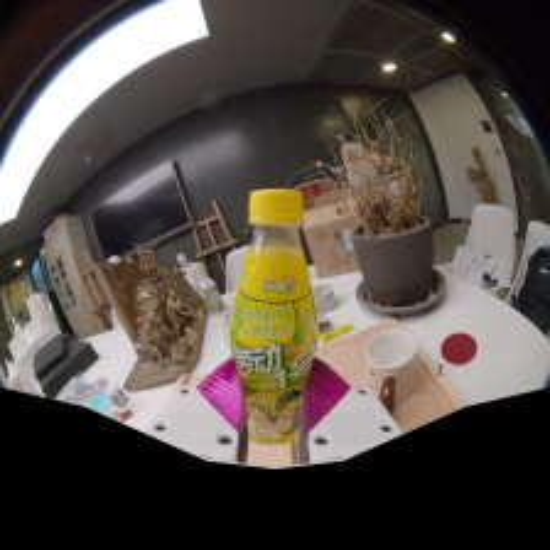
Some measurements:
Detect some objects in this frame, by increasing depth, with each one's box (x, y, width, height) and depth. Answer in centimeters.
1. wooden tray: [317, 317, 150, 115]; 22.3 cm
2. white mug: [366, 329, 54, 74]; 31.4 cm
3. brown carved sculpture: [125, 248, 84, 142]; 66.6 cm
4. cardboard box: [302, 201, 61, 76]; 78.6 cm
5. white chair: [226, 246, 24, 46]; 185.1 cm
6. black television: [88, 162, 104, 98]; 221.0 cm
7. wooden easel: [194, 199, 44, 76]; 238.7 cm

